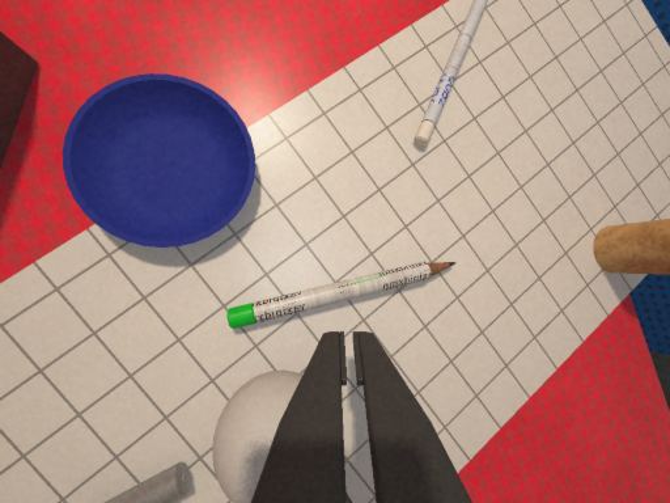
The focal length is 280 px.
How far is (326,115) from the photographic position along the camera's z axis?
0.541 ft

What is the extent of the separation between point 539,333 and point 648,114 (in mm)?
187

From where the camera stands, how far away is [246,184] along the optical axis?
13.9 centimetres

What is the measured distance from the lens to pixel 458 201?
17.8 centimetres

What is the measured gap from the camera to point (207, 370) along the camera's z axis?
14.7cm

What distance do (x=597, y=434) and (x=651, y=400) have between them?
2.00 inches

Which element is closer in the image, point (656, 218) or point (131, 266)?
point (131, 266)

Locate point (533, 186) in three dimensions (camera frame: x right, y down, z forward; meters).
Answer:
(0.133, -0.044, 0.188)

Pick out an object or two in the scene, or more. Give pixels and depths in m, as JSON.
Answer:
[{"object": "bowl", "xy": [158, 160], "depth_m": 0.143}, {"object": "bulb", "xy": [250, 431], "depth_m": 0.105}, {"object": "pen", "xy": [333, 294], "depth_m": 0.149}, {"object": "cylinder", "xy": [634, 248], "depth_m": 0.172}]

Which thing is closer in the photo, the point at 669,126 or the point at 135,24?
the point at 135,24

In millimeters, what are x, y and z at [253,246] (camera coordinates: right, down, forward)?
(-45, -3, 154)

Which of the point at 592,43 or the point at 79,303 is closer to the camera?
the point at 79,303

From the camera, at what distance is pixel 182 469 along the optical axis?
0.14 metres

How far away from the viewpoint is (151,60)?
0.15 m

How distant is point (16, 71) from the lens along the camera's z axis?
130 mm

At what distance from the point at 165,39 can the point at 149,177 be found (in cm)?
7.7

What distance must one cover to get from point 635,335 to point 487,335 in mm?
118

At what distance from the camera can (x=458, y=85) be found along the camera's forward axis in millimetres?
182
